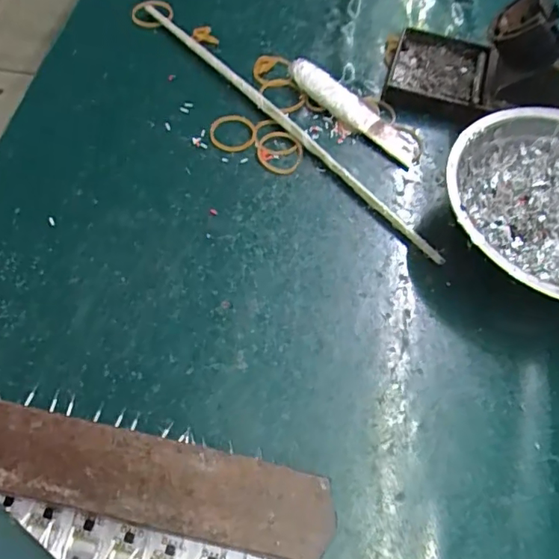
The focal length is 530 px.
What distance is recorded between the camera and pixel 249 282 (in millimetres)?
284

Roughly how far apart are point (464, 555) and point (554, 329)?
123mm

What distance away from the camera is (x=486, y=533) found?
0.753 feet

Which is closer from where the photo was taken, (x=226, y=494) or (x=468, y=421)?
(x=226, y=494)

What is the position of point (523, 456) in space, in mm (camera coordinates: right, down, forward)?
(114, 82, 246)

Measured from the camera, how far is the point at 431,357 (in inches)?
10.59

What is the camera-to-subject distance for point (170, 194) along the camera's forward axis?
30.9 cm

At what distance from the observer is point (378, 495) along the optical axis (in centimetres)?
23.5

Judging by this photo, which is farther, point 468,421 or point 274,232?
point 274,232

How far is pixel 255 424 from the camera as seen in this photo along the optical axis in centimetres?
24.7

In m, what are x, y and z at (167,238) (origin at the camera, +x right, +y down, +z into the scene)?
(-0.063, -0.023, 0.296)

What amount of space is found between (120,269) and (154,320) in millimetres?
36

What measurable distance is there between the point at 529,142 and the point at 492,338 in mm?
120

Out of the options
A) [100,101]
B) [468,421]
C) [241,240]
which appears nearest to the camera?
[468,421]

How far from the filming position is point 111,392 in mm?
251

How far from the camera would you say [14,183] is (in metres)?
0.309

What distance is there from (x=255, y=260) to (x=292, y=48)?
18.0 cm

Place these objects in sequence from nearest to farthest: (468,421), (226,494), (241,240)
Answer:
(226,494), (468,421), (241,240)

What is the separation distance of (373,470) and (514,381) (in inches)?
3.43

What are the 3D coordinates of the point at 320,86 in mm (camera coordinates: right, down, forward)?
(26, -123, 338)

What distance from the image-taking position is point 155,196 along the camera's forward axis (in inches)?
12.14

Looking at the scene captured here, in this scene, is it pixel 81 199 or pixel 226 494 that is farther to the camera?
pixel 81 199

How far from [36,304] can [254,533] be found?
0.158m
